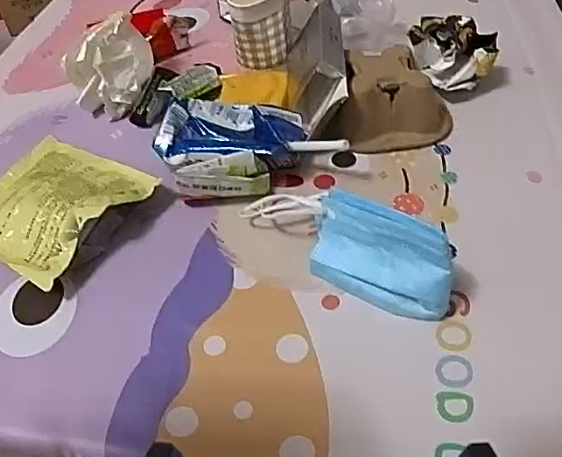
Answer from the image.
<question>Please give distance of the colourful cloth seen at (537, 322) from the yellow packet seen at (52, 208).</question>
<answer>about 12.3 inches</answer>
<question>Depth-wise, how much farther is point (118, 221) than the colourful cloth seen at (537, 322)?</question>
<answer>about 3.1 inches</answer>
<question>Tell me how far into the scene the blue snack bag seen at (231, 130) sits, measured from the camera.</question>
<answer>about 14.8 inches</answer>
